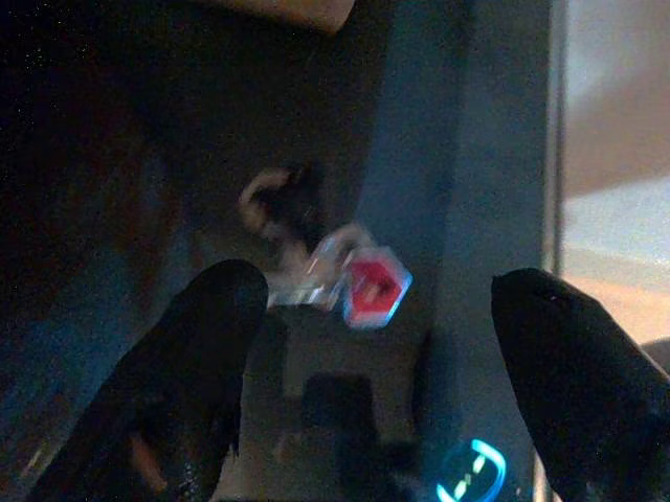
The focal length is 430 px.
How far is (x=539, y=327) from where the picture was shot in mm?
79

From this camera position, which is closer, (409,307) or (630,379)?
(630,379)

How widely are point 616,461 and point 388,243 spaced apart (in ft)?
0.313

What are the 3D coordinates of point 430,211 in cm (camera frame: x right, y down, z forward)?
(3.3, -1.4, 15.3)

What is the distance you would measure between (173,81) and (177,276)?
7.7cm

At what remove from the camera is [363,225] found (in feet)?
0.489

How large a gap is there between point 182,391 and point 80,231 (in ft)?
0.350

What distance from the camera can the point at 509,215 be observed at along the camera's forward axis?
0.156 m

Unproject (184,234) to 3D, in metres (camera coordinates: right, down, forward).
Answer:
(-0.052, -0.006, 0.144)

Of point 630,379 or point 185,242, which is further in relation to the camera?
point 185,242

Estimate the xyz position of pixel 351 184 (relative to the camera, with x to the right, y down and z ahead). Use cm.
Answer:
(0.5, -2.4, 15.4)

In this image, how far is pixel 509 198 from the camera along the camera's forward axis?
0.159m

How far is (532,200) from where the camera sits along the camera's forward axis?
0.522 ft

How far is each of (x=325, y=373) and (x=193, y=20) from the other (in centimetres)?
14.6

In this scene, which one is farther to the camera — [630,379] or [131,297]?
[131,297]

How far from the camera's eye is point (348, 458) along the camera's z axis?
0.129 metres

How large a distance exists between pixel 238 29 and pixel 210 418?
0.508 ft

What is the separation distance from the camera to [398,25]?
180 mm

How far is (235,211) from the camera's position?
0.147 meters

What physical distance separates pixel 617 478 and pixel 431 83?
15.0cm

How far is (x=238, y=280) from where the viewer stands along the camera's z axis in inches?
3.56
